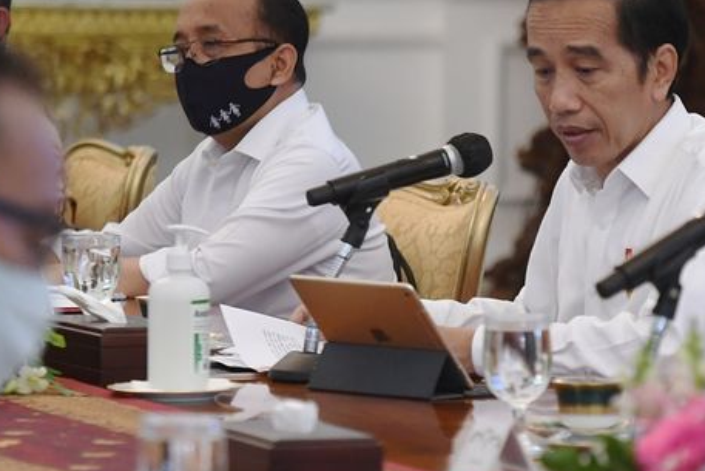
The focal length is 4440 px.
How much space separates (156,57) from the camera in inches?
542

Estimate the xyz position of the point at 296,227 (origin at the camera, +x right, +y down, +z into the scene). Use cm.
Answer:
(-10, -1, 832)

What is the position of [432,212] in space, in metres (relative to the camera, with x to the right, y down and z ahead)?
(0.15, -0.04, 8.56)

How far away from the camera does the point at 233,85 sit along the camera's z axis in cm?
855

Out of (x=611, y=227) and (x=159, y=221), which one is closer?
(x=611, y=227)

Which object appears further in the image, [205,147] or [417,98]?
[417,98]

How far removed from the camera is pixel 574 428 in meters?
5.00

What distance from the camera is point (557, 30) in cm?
695

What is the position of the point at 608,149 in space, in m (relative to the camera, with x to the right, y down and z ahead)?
(0.40, -0.13, 6.90)

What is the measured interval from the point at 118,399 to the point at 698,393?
8.84ft

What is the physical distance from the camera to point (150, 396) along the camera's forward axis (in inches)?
240

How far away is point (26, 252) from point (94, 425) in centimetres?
249

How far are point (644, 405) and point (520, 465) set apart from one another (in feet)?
4.94

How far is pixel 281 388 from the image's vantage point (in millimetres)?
6238

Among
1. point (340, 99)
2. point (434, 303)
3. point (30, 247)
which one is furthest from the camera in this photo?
point (340, 99)

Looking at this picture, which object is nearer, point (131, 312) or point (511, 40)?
point (131, 312)

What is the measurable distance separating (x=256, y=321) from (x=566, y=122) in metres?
0.57

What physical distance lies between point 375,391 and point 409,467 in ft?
3.64

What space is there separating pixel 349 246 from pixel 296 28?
251 centimetres

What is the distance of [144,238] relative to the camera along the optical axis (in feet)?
31.2

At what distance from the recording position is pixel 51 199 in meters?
3.11

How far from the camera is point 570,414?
4.94 metres

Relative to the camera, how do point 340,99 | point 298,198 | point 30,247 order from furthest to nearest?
point 340,99, point 298,198, point 30,247
